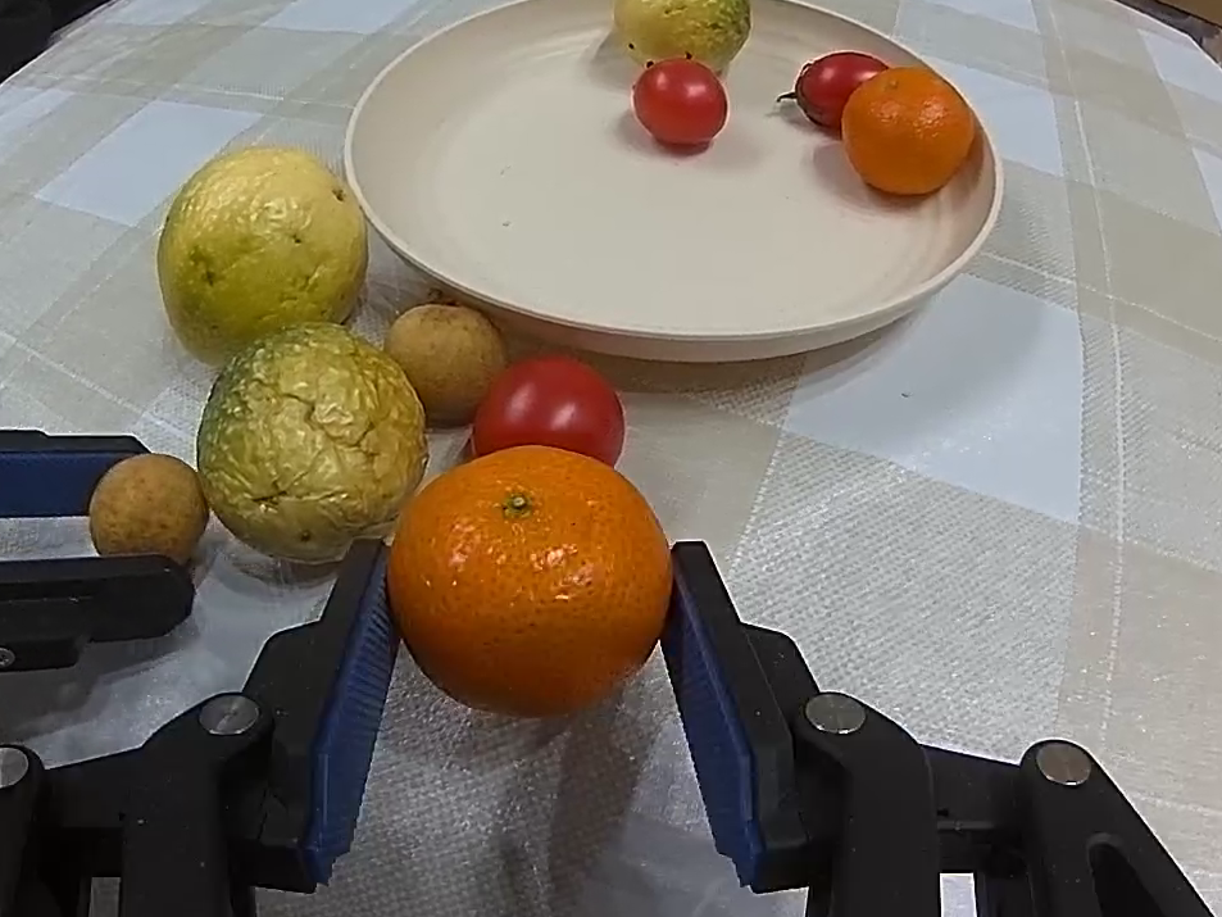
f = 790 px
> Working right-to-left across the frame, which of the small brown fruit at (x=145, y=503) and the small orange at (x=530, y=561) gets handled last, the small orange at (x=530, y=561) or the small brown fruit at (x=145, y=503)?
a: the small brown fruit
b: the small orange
a: the small brown fruit
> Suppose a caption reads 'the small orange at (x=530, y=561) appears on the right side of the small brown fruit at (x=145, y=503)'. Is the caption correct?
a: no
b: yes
b: yes
